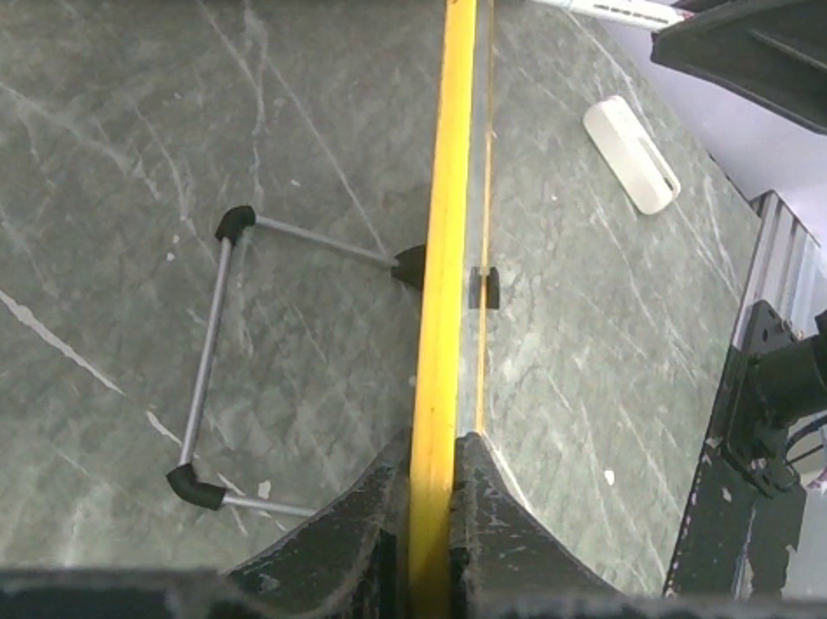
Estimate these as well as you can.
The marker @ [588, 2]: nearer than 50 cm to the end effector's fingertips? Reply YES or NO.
YES

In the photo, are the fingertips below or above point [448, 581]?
above

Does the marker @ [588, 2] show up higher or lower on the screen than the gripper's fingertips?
higher

